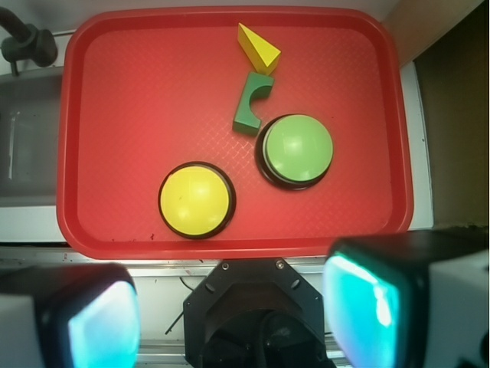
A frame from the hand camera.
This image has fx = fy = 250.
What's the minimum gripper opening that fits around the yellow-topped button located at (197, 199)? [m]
About 0.080 meters.
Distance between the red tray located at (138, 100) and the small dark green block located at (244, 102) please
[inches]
About 5.2 inches.
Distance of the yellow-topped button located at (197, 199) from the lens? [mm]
About 257 millimeters.
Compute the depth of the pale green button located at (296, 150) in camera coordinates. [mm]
About 267 millimeters.
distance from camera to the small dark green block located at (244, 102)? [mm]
About 272 millimeters.
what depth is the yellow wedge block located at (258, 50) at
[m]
About 0.273 meters.
